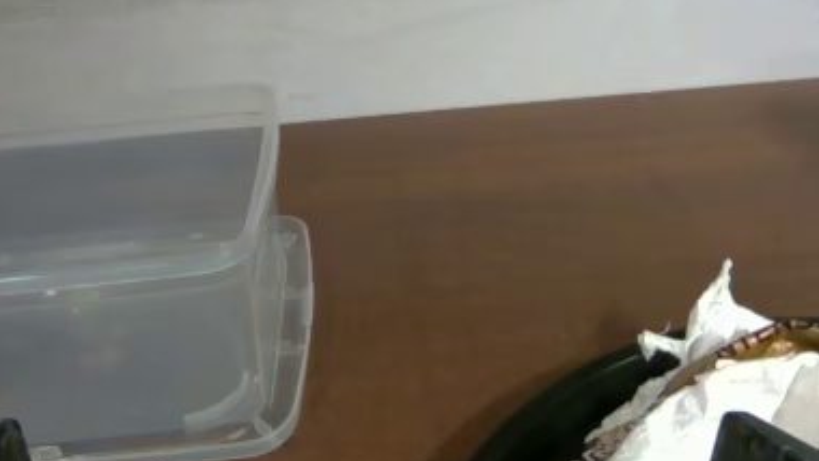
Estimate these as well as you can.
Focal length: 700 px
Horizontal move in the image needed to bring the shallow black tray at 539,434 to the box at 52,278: left.
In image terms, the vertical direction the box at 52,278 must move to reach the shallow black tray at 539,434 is down.
